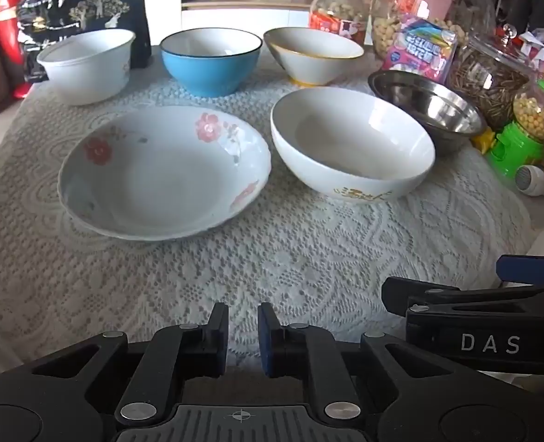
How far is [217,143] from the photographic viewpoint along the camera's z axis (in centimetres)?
35.2

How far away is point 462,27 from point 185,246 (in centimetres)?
63.8

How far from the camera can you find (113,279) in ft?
0.808

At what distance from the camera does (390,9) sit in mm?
567

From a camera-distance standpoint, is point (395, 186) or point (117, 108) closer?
point (395, 186)

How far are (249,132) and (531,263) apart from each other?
0.887ft

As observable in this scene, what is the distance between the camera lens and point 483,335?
0.110 meters

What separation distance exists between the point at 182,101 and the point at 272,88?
0.136m

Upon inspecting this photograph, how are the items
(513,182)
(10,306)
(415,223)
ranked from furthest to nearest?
(513,182), (415,223), (10,306)

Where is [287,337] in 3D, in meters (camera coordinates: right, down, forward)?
(0.005, 0.034, 0.097)

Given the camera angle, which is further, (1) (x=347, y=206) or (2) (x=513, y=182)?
(2) (x=513, y=182)

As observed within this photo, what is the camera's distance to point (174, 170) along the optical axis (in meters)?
0.335

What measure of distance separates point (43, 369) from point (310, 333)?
72mm

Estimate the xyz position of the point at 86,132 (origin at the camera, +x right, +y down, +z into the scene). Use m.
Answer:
(-0.230, -0.113, 0.380)

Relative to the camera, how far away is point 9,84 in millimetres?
1284

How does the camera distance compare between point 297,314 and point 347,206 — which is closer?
point 297,314

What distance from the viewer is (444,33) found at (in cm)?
47.0

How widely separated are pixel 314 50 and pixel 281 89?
4.67 inches

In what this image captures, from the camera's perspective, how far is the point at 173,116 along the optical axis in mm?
356

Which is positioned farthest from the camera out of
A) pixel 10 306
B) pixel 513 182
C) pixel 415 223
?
pixel 513 182

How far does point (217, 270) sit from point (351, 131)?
0.723 feet

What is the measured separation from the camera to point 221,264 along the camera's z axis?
271 mm

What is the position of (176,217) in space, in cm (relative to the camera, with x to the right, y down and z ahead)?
(-8.3, -0.3, 29.5)
